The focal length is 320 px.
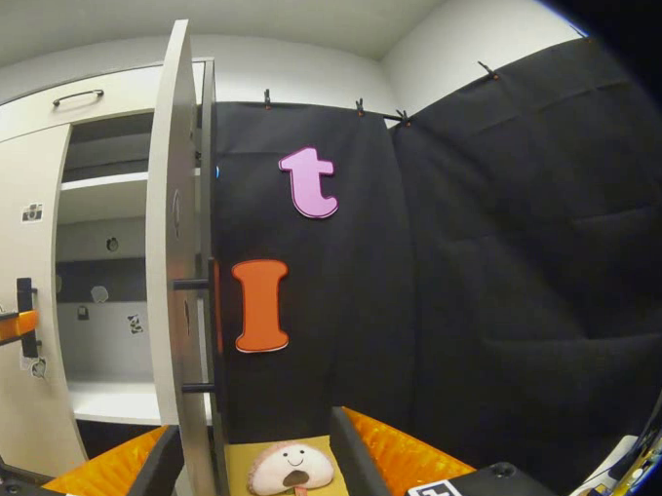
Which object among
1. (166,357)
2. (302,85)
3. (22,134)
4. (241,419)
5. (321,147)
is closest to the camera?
(166,357)

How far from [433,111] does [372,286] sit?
89.1 cm

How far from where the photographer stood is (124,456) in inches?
3.03

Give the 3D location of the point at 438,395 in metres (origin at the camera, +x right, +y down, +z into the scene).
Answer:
(0.410, 0.548, 0.941)

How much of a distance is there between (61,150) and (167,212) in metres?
0.391

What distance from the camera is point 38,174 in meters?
0.334

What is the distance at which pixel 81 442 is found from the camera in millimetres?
291

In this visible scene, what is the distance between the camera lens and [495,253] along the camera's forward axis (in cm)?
94.0

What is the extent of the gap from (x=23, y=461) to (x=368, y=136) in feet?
4.863

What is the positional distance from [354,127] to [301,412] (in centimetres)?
116.5

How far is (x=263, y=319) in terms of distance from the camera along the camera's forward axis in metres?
0.871

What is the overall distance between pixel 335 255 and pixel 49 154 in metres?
0.831

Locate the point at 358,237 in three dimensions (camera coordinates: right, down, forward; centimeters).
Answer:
(9.2, -4.1, 103.5)

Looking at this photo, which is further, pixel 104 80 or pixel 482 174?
pixel 482 174

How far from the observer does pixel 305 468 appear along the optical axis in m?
0.555

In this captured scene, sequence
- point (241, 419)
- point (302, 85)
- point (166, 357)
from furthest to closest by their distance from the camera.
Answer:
point (302, 85), point (241, 419), point (166, 357)

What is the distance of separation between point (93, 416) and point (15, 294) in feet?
0.890

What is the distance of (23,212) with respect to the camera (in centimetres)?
31.7

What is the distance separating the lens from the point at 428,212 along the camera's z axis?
3.722 ft

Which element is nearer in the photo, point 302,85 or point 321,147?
point 321,147

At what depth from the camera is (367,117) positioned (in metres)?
1.174

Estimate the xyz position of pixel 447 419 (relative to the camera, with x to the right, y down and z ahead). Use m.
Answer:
(0.453, 0.630, 0.885)

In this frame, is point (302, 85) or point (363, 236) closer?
point (363, 236)
